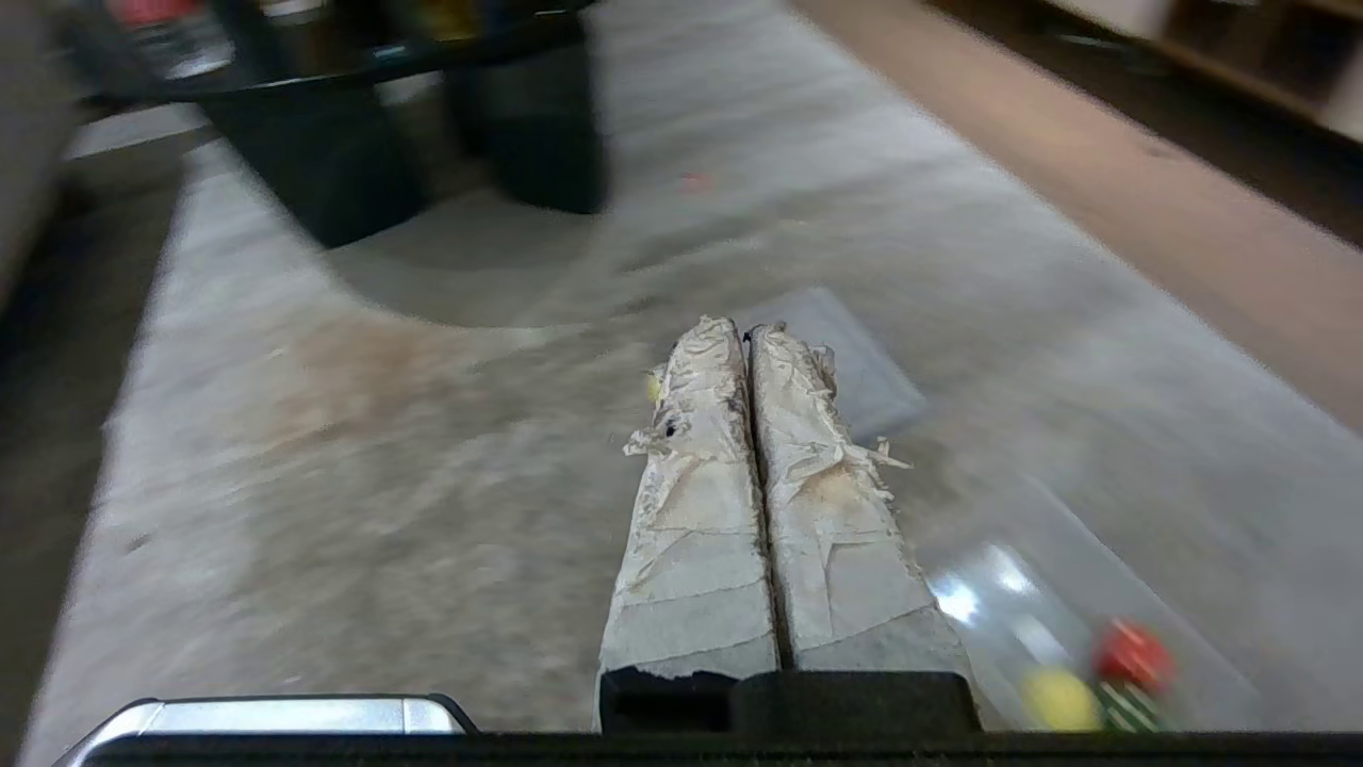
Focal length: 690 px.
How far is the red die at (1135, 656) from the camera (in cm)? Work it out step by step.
True size ≈ 5.2 cm
Opposite edges: (1129, 681), (1143, 628)
Size in the image = sqrt((1143 - 1129)^2 + (681 - 628)^2) = 55 px
Distance = focal length * true size / size in the image = 690 * 5.2 / 55 = 65.2 cm
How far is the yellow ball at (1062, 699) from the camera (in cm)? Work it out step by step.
True size ≈ 5.9 cm
Opposite edges: (1027, 699), (1096, 699)
Size in the image = 1096 - 1027 = 69 px
Distance = focal length * true size / size in the image = 690 * 5.9 / 69 = 59.0 cm
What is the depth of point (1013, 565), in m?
0.744
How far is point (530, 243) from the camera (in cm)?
121.8
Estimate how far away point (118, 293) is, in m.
1.260
